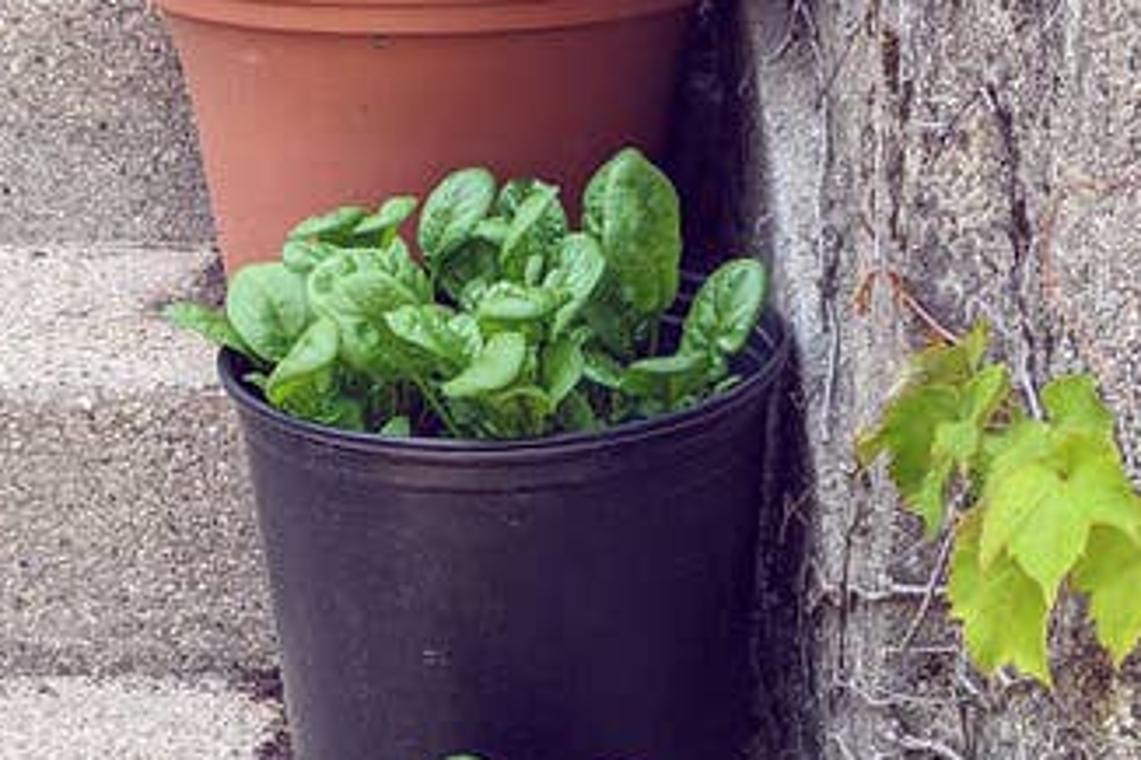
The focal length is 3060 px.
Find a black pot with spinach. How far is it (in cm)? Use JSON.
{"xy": [512, 488], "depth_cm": 139.5}
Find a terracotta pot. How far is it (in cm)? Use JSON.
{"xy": [421, 1], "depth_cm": 157.3}
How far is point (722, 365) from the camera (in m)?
1.48
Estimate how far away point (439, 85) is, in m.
1.62
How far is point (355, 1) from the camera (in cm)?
157.9
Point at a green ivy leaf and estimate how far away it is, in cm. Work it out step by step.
Pixel: (939, 422)
Edge pixels: (901, 499), (985, 327)
Span in the image = √((985 − 901)² + (499 − 327)²) = 191 px
True span ≈ 7.5 cm
Distance from the camera = focal length × true span ÷ span in the image = 3060 × 7.5 ÷ 191 = 120.2 cm
